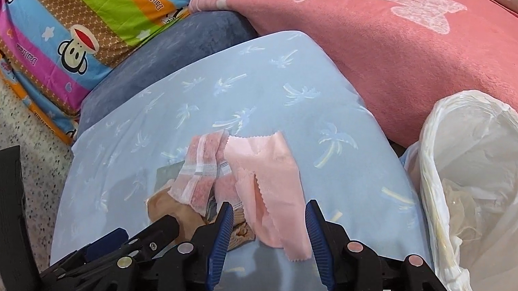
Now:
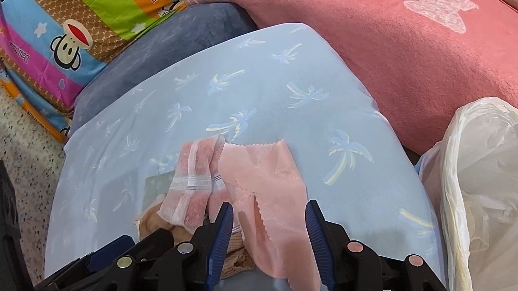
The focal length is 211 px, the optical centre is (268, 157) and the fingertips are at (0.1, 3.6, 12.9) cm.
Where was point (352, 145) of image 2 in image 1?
[339, 135]
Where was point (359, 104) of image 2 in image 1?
[346, 101]
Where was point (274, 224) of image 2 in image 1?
[271, 198]
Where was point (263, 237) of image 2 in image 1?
[262, 212]
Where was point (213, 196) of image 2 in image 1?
[218, 180]
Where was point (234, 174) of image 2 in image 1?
[237, 161]
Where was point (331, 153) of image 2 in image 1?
[321, 142]
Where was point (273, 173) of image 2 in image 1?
[271, 159]
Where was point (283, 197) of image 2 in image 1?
[280, 178]
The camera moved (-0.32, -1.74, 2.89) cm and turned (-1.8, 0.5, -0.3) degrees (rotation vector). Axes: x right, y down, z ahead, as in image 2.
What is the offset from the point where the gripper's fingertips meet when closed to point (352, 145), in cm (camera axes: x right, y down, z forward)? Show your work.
Same point in image 1: (339, 135)
Lens distortion: small
Corrected for the turn = (339, 135) rotated by (1.8, -0.5, 0.3) degrees = (337, 129)
Disparity in y = 129 - 145 = -16 px
Pixels from centre = 129 - 157 = -28 px
Depth = (focal length * move down - pixels from centre * move ahead) / disparity = (211 * (-1.74) - (-28) * 2.89) / (-16) = (-367.14 - (-80.92)) / (-16) = -286.22 / (-16) = 17.9 cm
Right of the camera: about 7.5 cm
Down from the camera: about -1.1 cm
From the fingertips = (right, down, depth) - fingertips = (7.5, -1.1, 17.9) - (0.1, 3.6, 12.9) = (7.4, -4.7, 5.0) cm
Would closing now pinch that exact spot? no
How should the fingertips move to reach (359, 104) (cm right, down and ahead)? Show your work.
Same point in image 1: (346, 101)
Lens distortion: too large to triangulate
Depth: about 18.9 cm
Right of the camera: about 8.8 cm
Down from the camera: about -5.2 cm
From the fingertips = (right, down, depth) - fingertips = (8.8, -5.2, 18.9) - (0.1, 3.6, 12.9) = (8.7, -8.8, 6.0) cm
Would closing now pinch that exact spot? no
